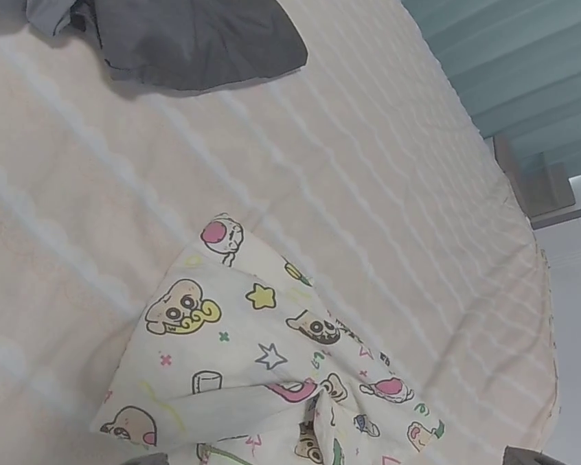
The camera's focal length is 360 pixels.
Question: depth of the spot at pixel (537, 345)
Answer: 682 millimeters

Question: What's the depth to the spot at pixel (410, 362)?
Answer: 458 millimeters

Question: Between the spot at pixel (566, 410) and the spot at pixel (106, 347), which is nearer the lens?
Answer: the spot at pixel (106, 347)

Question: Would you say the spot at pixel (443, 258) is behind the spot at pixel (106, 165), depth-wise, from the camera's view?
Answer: yes

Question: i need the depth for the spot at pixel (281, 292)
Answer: 297 millimeters

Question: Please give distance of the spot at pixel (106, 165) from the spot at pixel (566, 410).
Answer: 1230 millimeters

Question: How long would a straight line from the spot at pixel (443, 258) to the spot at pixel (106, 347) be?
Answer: 587 millimeters

